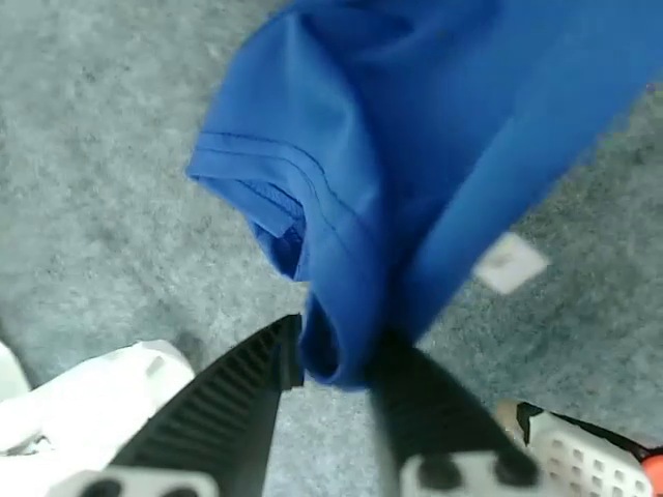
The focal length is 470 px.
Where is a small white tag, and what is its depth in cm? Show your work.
Pixel: (512, 261)
Edges: (489, 286), (531, 244)
Span in pixels = √((531 - 489)² + (286 - 244)²) = 59 px
Real span ≈ 2.5 cm
Depth = focal length · real span / span in pixels = 470 · 2.5 / 59 = 19.9 cm
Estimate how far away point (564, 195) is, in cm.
19.8
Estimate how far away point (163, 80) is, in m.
0.200
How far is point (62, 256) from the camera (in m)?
0.226
